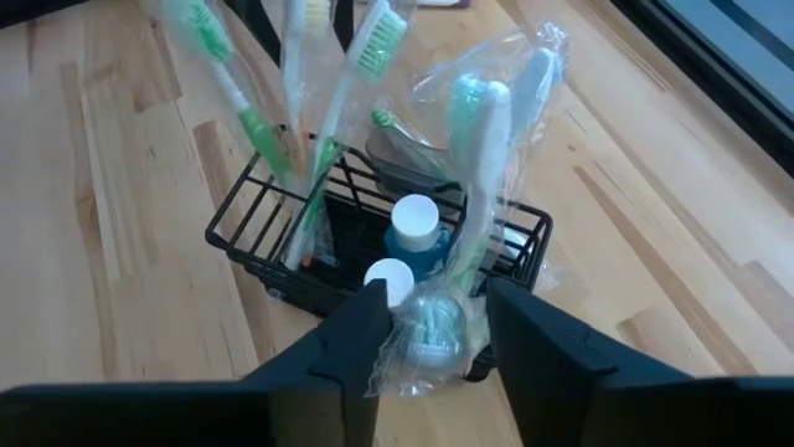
- how far left right up down to get on the toothbrush at <381, 32>
Give it in m.
= left: 0.019; up: 0.071
- How far ahead of your fingertips is the toothbrush at <381, 32>, counting only the way the gripper faces? Give it in m. Leave out the unit.
= 0.079
